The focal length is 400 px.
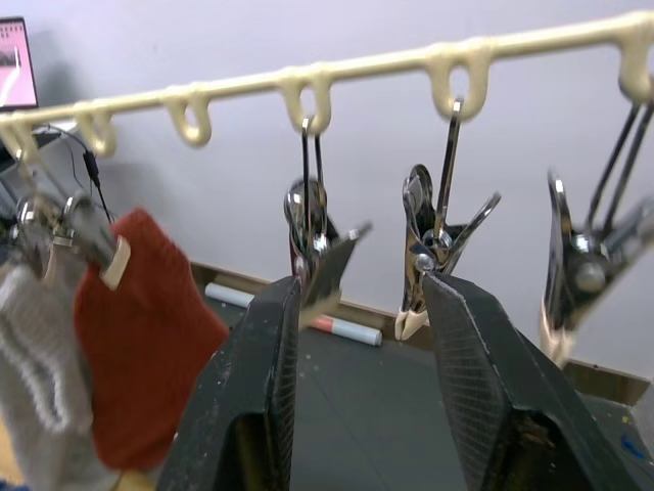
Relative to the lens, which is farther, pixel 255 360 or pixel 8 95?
pixel 8 95

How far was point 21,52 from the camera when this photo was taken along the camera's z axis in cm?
92.9

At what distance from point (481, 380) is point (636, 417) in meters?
1.108

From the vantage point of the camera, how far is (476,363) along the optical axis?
72mm

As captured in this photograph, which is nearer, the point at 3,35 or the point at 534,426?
the point at 534,426

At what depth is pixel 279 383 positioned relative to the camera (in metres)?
0.067

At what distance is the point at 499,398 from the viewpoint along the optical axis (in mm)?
63

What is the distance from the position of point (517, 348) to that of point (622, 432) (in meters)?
1.126

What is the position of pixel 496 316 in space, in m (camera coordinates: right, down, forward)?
(0.032, 0.013, 0.076)

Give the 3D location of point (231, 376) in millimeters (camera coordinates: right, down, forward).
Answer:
(-16, 21, 65)

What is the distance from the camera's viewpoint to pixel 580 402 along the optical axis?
0.062 meters

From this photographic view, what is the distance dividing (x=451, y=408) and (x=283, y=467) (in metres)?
0.038

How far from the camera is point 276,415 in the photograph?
0.063 meters

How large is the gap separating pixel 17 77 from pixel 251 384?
121.4cm

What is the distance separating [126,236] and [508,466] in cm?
20.8

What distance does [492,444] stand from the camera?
6.6 centimetres

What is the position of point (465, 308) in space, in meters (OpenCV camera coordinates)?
(0.027, 0.012, 0.079)

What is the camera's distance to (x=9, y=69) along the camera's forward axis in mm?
939

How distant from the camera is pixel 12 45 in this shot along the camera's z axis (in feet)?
3.051
